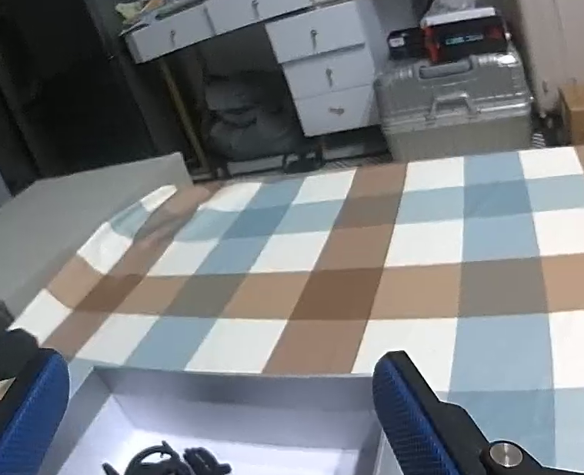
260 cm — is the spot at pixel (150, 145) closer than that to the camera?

yes

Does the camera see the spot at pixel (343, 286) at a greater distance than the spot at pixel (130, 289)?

no

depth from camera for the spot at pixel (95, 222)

55.2 cm

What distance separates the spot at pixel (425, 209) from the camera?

43.6 cm

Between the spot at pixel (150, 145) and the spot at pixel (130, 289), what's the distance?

166.9 cm

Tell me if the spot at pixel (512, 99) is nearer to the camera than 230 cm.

yes

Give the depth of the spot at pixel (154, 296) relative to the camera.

44.9 cm

